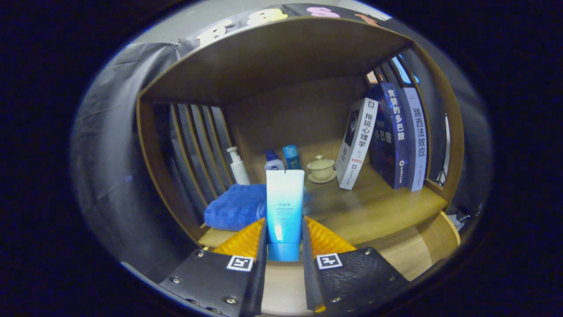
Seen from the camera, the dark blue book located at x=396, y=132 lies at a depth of 21.9 cm.
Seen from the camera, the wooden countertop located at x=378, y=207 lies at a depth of 22.9 cm.
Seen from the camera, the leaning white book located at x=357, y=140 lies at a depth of 28.9 cm.
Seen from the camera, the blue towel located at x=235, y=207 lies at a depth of 26.3 cm.
